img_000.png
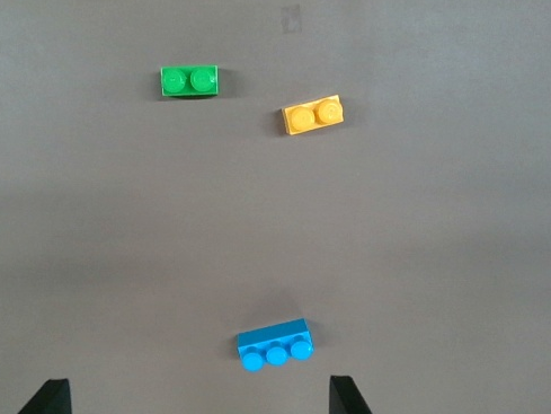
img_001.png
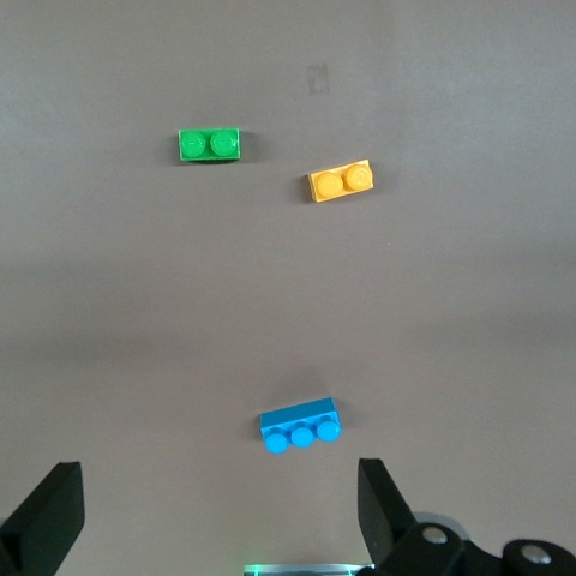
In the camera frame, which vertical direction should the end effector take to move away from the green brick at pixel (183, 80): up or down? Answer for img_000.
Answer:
Down
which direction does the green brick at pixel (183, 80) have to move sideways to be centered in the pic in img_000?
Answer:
Right
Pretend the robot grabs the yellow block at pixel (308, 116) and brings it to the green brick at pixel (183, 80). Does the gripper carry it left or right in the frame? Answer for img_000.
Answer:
Left
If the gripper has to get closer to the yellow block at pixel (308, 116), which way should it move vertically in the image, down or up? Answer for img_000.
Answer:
Up
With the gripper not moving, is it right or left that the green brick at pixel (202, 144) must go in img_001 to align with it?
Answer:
Right
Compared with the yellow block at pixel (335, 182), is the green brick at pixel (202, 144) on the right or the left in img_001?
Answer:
Left
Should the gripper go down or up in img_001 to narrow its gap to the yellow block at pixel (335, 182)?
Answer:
Up
